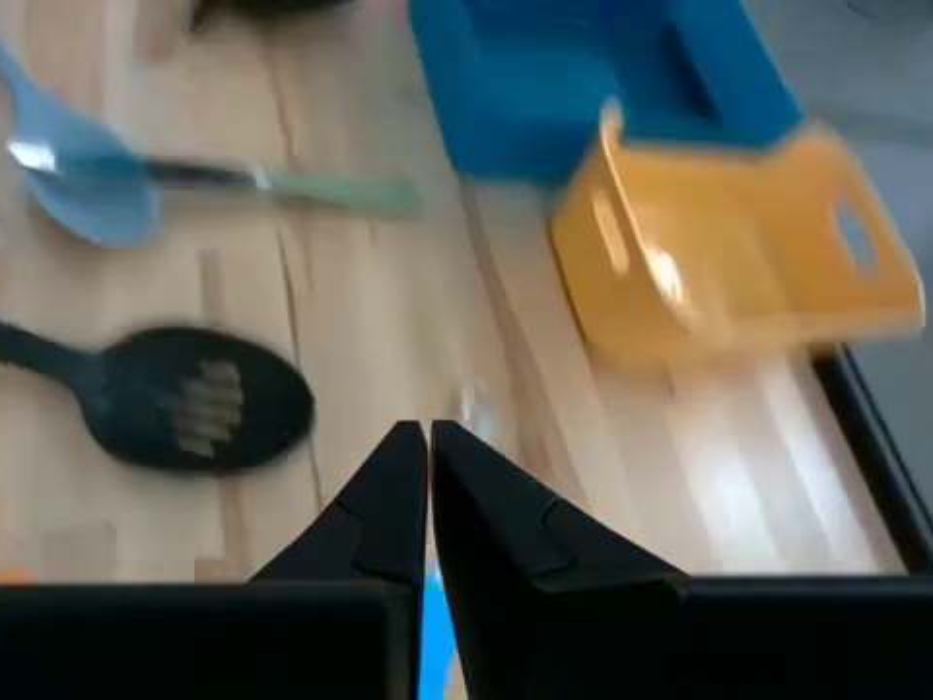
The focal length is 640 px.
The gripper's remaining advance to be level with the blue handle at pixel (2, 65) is 25.7cm.
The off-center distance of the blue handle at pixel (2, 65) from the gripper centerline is 20.4cm left.
